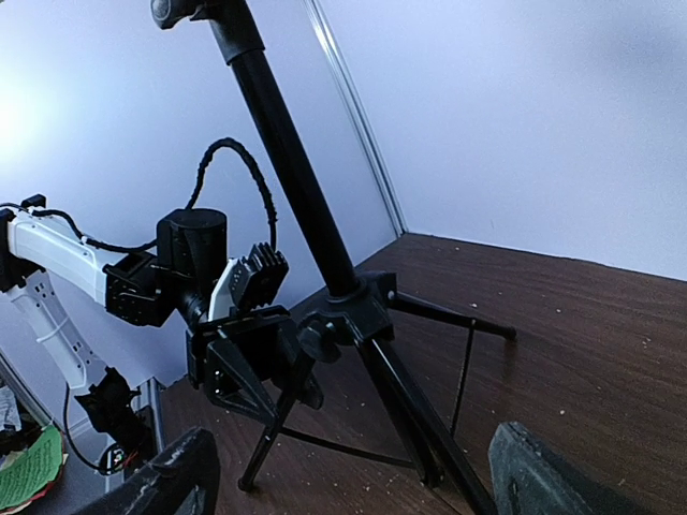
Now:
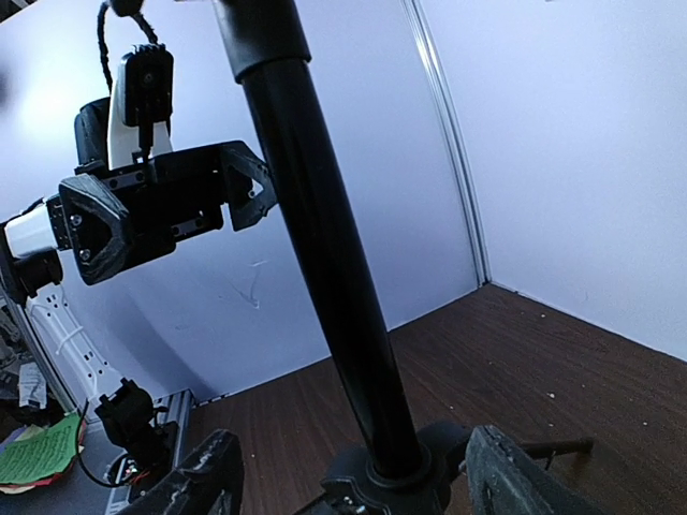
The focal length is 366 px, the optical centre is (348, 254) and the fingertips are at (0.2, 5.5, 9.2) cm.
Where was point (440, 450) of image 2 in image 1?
[371, 279]
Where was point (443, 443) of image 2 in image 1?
[370, 273]
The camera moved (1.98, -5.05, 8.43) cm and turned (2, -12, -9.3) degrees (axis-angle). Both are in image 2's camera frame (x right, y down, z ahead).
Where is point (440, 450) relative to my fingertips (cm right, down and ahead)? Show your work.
In image 1: (371, 279)
Lens distortion: too large to triangulate
Depth by eye ≈ 12.7 cm
Right of the camera ≈ 3.6 cm
Down from the camera ≈ 7.7 cm
Offset = (right, down, depth) - fingertips = (3.6, 7.7, 12.7) - (0.2, 5.5, 9.2) = (3.4, 2.2, 3.5) cm
If I closed now, would that point be between the fingertips? no
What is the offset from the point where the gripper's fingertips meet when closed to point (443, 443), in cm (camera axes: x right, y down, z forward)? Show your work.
In image 1: (370, 273)
Lens distortion: too large to triangulate
Depth by eye ≈ 12.9 cm
Right of the camera ≈ 3.8 cm
Down from the camera ≈ 7.5 cm
Offset = (right, down, depth) - fingertips = (3.8, 7.5, 12.9) - (0.2, 5.5, 9.2) = (3.6, 2.0, 3.7) cm
If I closed now, would that point be between the fingertips? no
